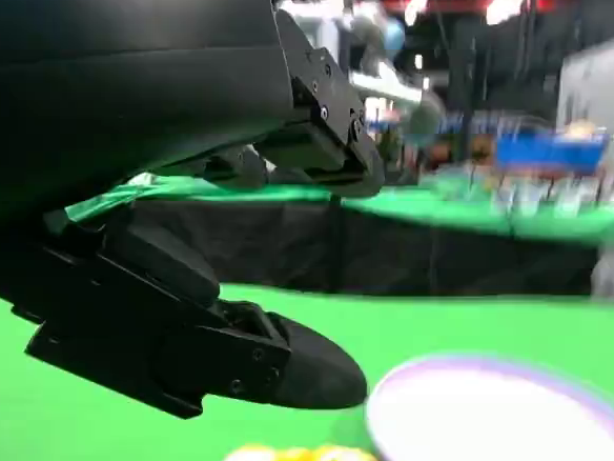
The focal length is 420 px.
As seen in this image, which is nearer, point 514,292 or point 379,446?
point 379,446

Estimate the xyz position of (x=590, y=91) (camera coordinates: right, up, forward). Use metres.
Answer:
(1.043, 0.516, 1.530)

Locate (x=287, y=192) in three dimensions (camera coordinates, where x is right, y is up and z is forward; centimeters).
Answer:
(-4.7, 9.3, 101.0)

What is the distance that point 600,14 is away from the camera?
2341mm

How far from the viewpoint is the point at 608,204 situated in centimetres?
115.6

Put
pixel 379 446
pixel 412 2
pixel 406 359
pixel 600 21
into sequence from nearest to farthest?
pixel 379 446
pixel 406 359
pixel 600 21
pixel 412 2

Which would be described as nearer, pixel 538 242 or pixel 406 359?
pixel 406 359

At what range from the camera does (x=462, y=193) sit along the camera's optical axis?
1.26 m

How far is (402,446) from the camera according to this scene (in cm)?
30.5

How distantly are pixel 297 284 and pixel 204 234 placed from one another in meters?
0.25

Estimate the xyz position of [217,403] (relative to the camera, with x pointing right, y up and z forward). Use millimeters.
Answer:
(-79, -154, 362)

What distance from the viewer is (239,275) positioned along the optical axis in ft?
3.29

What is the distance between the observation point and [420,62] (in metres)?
3.62

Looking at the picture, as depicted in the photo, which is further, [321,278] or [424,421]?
[321,278]

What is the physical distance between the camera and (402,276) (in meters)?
1.01

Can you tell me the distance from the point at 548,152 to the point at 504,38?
1.92 metres

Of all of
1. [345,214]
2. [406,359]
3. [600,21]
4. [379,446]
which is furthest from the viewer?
[600,21]

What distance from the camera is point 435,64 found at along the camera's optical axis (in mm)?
3598

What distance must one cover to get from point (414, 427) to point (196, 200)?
76.2 centimetres

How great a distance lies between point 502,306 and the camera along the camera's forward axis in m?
0.61

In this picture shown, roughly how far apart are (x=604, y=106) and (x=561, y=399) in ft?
4.94

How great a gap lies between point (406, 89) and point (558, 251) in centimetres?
86.1

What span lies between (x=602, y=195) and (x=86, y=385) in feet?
4.28
